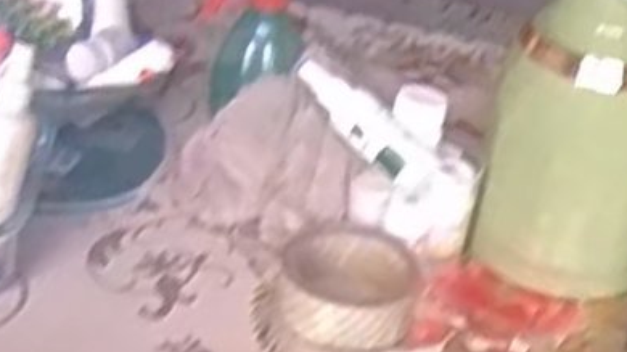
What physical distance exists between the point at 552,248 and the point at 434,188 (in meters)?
0.097

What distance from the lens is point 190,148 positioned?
865 mm

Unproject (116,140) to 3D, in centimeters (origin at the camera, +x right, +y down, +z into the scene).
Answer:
(-15.7, -2.8, 90.2)

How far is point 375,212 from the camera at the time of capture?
2.597ft

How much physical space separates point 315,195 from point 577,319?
19.8 centimetres

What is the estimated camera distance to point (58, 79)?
83.9cm

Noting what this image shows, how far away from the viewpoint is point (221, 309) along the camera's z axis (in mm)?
739

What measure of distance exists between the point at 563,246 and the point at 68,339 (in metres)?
0.342

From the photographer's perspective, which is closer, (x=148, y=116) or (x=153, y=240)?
(x=153, y=240)

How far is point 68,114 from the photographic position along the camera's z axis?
843mm

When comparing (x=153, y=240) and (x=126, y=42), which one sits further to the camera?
(x=126, y=42)

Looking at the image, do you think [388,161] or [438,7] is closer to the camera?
[388,161]

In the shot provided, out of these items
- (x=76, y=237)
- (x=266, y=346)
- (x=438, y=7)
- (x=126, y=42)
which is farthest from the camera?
(x=438, y=7)

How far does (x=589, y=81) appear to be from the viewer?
73.6 centimetres

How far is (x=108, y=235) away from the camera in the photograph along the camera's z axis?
797 millimetres

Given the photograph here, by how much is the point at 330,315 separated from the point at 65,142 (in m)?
0.280

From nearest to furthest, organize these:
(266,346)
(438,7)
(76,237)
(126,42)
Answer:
1. (266,346)
2. (76,237)
3. (126,42)
4. (438,7)

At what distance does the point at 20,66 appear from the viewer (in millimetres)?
691

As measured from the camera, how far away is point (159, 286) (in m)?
0.756

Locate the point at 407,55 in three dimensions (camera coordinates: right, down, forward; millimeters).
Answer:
(91, -116, 1087)

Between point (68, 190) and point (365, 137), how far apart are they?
0.791 feet

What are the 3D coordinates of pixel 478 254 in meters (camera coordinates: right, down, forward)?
(0.119, 0.057, 0.816)

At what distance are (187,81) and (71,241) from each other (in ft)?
0.795
